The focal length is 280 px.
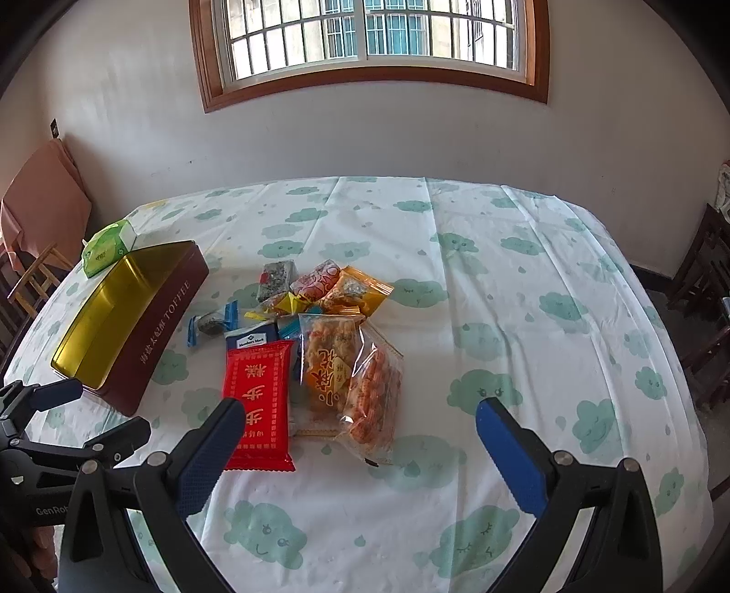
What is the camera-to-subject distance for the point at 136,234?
0.500 meters

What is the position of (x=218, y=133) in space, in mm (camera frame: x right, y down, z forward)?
(-696, -896, 1041)

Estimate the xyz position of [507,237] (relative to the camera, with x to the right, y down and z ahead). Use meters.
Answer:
(0.220, -0.116, 0.365)

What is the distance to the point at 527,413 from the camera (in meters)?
0.192

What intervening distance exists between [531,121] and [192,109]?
157.8 centimetres

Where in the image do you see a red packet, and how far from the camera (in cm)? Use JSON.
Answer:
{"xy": [260, 401], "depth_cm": 18.8}

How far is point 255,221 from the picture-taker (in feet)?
1.436

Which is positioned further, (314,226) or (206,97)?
(206,97)

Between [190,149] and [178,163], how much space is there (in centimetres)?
13.5

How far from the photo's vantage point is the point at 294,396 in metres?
0.206

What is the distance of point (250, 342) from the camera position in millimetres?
240

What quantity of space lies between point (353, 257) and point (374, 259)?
0.090 ft

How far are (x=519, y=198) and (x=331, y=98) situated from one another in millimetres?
900

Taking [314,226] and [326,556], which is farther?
[314,226]

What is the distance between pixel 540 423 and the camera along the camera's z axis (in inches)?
7.24

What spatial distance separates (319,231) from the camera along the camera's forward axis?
0.394 m

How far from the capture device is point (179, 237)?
0.443 meters

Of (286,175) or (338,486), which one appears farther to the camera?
(286,175)
